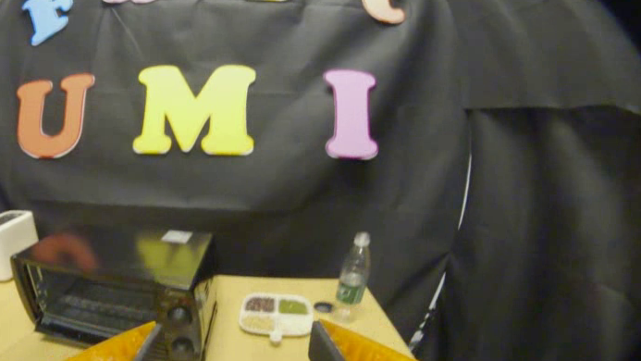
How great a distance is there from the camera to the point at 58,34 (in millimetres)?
572

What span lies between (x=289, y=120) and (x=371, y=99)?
279 mm

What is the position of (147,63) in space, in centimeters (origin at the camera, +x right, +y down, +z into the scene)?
(-48.4, -42.3, 71.4)

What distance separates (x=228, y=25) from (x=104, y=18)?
1.384 feet

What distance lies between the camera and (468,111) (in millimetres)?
962

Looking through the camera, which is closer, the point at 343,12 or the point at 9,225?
the point at 9,225

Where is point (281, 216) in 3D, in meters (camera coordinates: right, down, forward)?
(-0.111, 0.117, 0.843)

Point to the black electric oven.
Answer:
(120, 285)

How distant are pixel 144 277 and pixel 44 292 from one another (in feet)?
0.845

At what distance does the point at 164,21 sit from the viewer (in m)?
0.715

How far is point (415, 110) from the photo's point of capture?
3.107 feet

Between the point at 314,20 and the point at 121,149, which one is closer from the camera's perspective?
the point at 121,149

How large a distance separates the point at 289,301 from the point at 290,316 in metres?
0.062

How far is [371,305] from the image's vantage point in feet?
2.190

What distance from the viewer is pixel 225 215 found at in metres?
0.795

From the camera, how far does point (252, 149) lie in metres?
0.820

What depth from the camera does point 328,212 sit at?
2.897 ft

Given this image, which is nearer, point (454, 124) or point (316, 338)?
point (316, 338)
